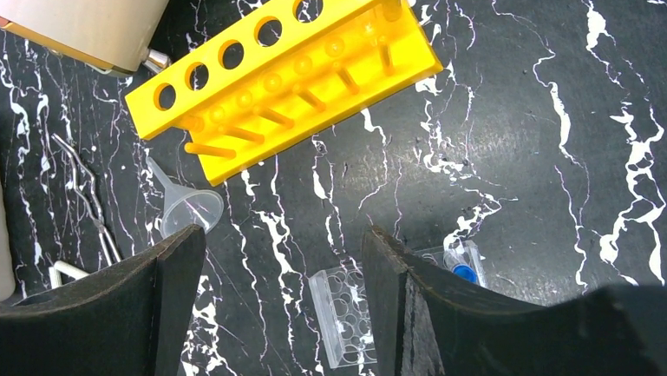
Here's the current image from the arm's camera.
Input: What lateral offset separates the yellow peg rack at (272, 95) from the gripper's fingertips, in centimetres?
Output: I'd say 1.4 centimetres to the left.
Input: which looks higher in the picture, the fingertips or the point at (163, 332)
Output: In the picture, the fingertips appear higher than the point at (163, 332).
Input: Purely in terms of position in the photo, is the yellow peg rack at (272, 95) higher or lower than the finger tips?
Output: The yellow peg rack at (272, 95) is higher in the photo.
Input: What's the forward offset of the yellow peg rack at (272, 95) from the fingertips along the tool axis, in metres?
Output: 0.203 metres along the approach axis.
